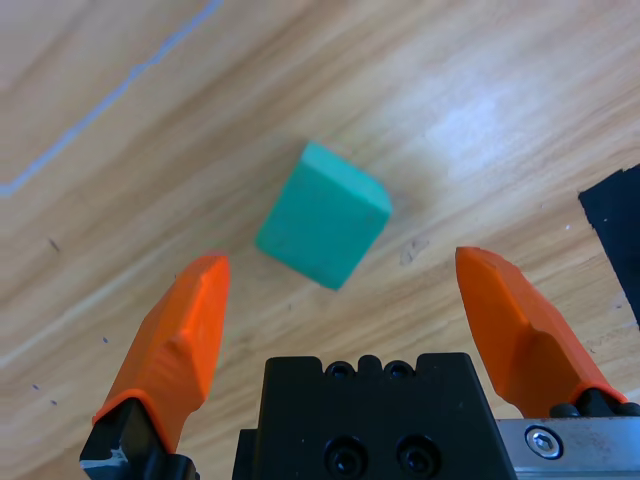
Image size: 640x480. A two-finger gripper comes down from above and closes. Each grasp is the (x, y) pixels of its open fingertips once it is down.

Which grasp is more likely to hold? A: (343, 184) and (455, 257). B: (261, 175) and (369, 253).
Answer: B

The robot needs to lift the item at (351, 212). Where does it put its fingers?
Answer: [[264, 167], [382, 240]]

